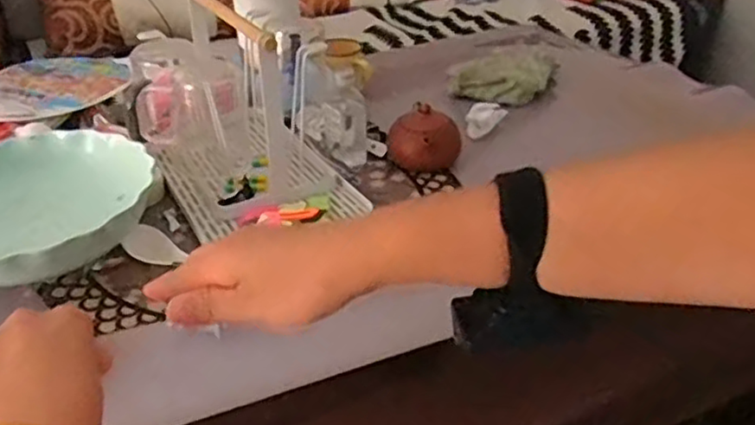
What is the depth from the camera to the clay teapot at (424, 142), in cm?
79.7
